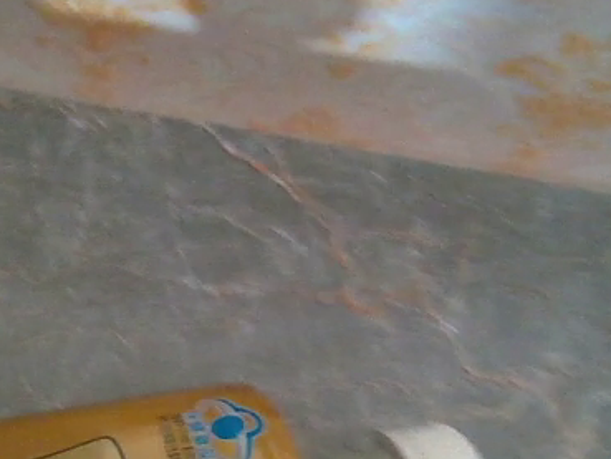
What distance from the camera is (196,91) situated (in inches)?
7.94

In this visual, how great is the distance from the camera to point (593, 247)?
0.724ft

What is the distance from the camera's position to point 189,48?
0.619ft

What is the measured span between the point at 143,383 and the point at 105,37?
98 mm

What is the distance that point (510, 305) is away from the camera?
20.4 centimetres

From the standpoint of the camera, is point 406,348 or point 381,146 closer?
point 406,348

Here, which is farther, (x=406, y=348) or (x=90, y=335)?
(x=406, y=348)

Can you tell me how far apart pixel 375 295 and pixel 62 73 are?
0.115m

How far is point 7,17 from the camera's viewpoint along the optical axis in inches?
7.05

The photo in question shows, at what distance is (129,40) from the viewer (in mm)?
186

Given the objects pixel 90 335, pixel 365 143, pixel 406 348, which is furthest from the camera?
pixel 365 143

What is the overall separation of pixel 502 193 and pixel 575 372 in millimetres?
60

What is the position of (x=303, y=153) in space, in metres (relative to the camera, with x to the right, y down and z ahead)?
(-0.001, -0.023, 0.208)

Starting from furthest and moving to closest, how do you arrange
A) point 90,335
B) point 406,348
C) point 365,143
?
point 365,143, point 406,348, point 90,335

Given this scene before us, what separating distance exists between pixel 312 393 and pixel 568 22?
11.5 centimetres

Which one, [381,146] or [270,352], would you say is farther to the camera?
[381,146]

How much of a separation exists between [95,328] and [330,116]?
0.098m

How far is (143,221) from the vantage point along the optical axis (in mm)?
185

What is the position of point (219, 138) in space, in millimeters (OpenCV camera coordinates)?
(-27, -28, 202)

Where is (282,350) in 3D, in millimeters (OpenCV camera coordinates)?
(-7, 34, 180)

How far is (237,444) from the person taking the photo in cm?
11.4

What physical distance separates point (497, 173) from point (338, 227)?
6.0cm

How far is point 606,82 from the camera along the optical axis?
197 millimetres
